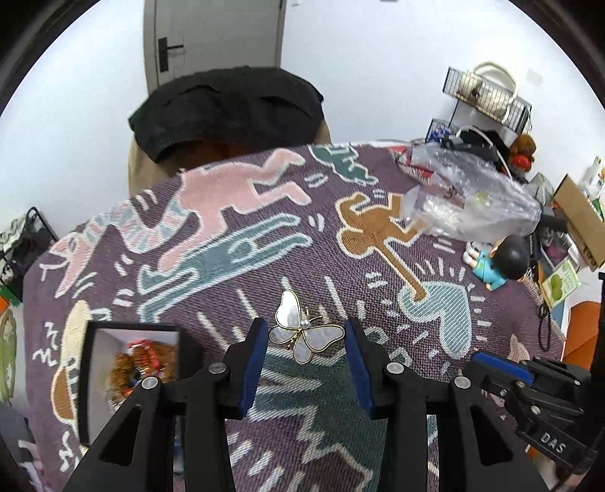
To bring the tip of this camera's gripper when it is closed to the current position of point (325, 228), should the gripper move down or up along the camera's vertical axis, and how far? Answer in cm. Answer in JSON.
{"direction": "up", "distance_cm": 8.0}

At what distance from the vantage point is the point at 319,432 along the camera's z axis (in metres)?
0.160

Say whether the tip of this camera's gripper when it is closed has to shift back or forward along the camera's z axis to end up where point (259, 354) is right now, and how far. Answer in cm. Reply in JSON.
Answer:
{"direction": "back", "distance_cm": 2.8}

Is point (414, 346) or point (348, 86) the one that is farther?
point (348, 86)

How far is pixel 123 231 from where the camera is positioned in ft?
0.874

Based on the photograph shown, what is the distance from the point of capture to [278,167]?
13.97 inches

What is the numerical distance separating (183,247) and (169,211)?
77 mm

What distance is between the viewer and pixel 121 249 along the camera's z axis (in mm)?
252

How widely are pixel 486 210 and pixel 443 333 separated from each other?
21.1 cm

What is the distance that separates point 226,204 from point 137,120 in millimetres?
341

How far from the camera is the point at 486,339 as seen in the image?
0.219 m

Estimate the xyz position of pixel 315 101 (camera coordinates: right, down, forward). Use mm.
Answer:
(28, -419, 500)

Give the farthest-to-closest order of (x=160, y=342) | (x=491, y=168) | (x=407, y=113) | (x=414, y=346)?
1. (x=407, y=113)
2. (x=491, y=168)
3. (x=414, y=346)
4. (x=160, y=342)

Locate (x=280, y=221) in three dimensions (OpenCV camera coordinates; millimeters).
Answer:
(-32, -55, 306)

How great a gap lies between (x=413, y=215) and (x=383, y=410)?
286 mm

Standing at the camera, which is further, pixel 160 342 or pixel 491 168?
pixel 491 168

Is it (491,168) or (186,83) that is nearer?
(491,168)

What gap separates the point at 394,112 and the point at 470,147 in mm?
602

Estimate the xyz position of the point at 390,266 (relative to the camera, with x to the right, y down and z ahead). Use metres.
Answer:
(0.107, 0.004, 0.277)

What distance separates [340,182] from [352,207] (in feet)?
0.214

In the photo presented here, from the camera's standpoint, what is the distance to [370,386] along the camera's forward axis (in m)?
0.072

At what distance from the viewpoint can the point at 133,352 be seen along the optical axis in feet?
0.520

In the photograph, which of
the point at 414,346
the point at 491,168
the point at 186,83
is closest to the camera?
the point at 414,346

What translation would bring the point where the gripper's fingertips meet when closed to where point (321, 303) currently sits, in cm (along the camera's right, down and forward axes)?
(1.7, 0.7, 10.8)

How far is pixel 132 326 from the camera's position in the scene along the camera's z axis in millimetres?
149

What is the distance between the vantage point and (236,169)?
32.6 cm

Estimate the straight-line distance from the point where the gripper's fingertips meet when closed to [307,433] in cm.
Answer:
11.3
